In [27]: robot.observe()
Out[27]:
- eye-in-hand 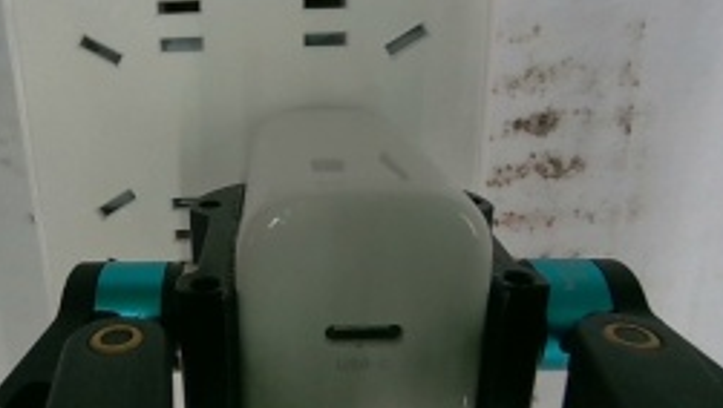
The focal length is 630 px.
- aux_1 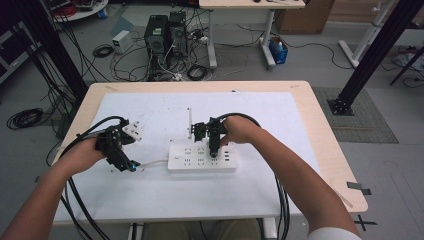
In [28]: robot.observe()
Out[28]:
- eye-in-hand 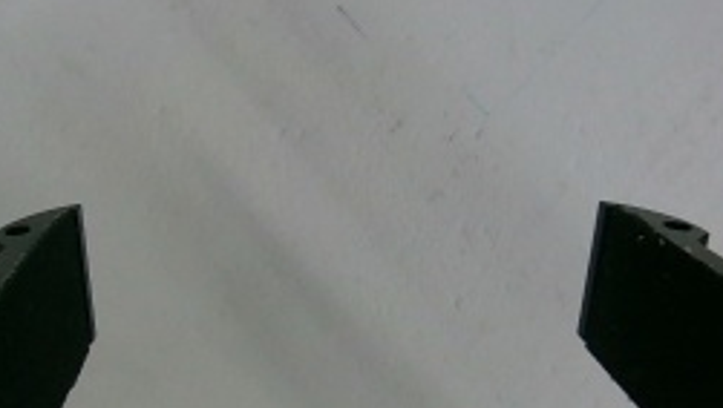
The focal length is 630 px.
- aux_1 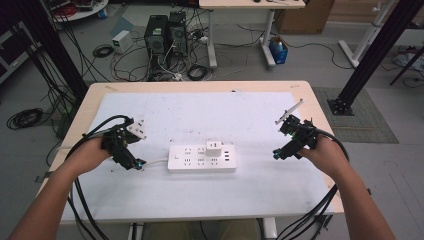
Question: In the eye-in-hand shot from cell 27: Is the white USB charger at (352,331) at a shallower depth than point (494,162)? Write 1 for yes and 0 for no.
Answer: 1

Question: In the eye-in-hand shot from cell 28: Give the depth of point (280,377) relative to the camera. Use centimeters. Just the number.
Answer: 20.4

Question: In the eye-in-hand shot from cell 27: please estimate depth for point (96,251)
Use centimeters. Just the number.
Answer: 11.5

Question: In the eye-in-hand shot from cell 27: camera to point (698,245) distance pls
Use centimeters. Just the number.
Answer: 16.8

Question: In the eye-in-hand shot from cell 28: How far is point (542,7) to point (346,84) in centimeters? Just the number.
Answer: 7.8

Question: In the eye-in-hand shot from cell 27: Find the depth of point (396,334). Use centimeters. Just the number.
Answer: 7.7

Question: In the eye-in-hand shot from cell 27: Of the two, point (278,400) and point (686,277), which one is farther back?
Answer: point (686,277)

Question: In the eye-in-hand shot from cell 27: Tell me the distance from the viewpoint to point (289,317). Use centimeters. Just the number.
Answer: 7.5

